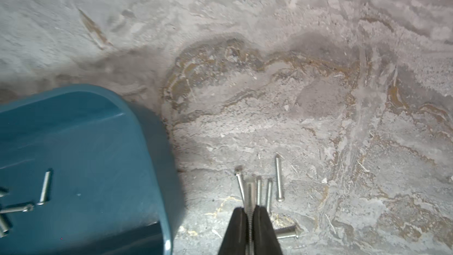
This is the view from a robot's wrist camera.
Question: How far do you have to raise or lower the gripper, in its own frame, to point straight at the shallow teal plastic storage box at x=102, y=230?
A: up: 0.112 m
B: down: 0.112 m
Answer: B: down: 0.112 m

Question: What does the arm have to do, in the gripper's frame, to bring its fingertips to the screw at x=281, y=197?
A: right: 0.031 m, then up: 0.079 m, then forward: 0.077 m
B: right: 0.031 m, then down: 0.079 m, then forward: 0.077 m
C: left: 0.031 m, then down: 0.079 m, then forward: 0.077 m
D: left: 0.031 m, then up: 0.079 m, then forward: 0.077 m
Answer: B: right: 0.031 m, then down: 0.079 m, then forward: 0.077 m

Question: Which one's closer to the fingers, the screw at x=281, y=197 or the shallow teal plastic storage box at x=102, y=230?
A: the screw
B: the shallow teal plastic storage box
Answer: A: the screw

